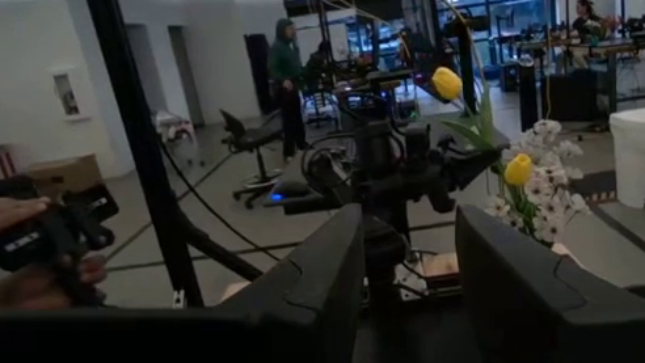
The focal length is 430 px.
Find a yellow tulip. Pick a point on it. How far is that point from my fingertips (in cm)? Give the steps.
Where the fingertips would meet: pixel (413, 221), depth: about 10.9 cm
Yellow tulip: pixel (518, 171), depth: about 55.6 cm
Forward = object depth - fingertip depth = 55.6 - 10.9 = 44.7 cm
Right of the fingertips: about 18.1 cm
Down from the fingertips: about 1.1 cm
Straight-line distance = sqrt(forward^2 + right^2 + down^2) = sqrt(44.7^2 + 18.1^2 + 1.1^2) = 48.2 cm
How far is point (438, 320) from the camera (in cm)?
74.9
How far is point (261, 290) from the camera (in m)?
0.064
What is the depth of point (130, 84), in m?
0.682
